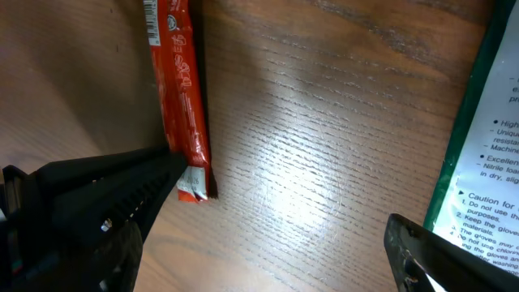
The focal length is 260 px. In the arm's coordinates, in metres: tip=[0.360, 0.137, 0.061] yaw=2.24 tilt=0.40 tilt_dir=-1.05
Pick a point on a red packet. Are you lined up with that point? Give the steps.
Red packet: at (168, 21)
Going straight down, the gripper lands at: (304, 162)
Error right in the image ≈ -0.083 m
Error up in the image ≈ 0.079 m
Image right, in the arm's axes = (cos(yaw), sin(yaw)) = (cos(2.24), sin(2.24)) = (-0.620, 0.784)
Image up, in the arm's axes = (-sin(yaw), cos(yaw)) = (-0.784, -0.620)
Move = error right * image right + error up * image up = -0.083 * (-0.620, 0.784) + 0.079 * (-0.784, -0.620) = (-0.010, -0.114) m
Goal = tip + move = (0.360, 0.137) + (-0.010, -0.114) = (0.350, 0.023) m
Distance to move = sqrt((-0.010)^2 + (-0.114)^2) = 0.114 m
Lined up (within 0.02 m)? 0.114 >= 0.02, so no
